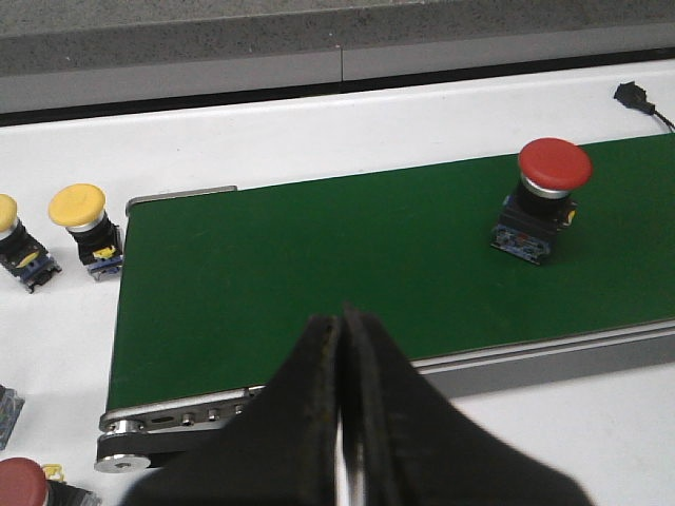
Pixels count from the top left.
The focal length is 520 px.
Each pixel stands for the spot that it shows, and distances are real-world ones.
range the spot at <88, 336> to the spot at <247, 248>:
14.4 cm
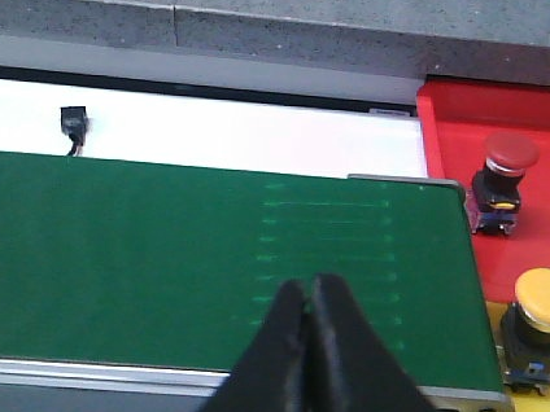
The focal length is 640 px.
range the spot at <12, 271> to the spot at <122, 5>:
26.5 cm
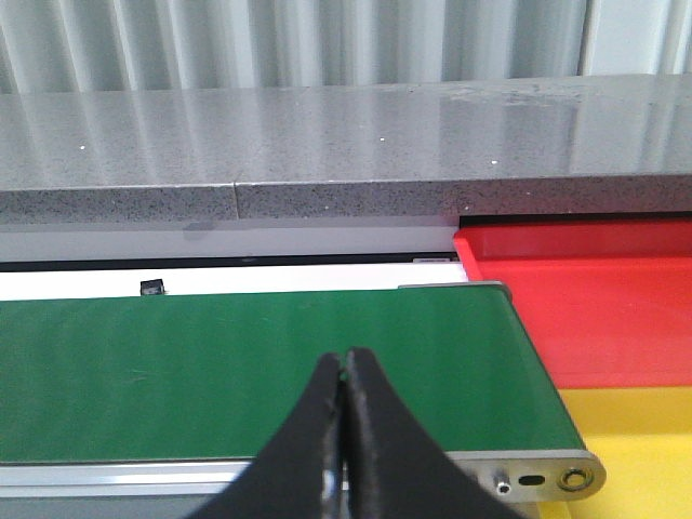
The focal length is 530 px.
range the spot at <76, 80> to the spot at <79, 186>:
71.4 cm
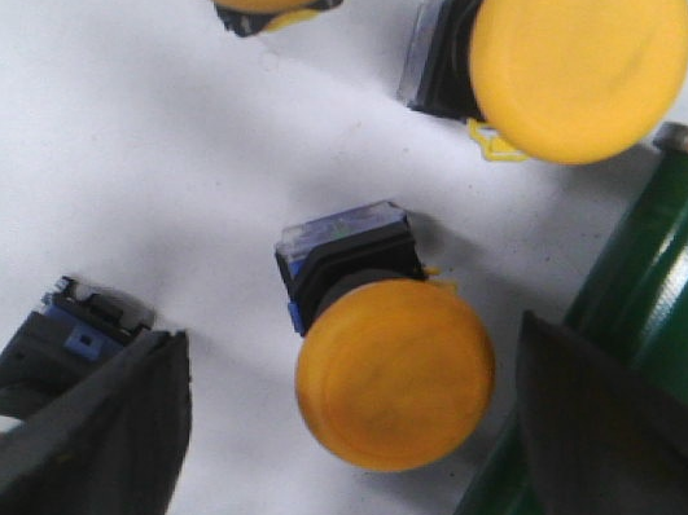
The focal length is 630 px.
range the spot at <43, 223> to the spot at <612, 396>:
15.2 cm
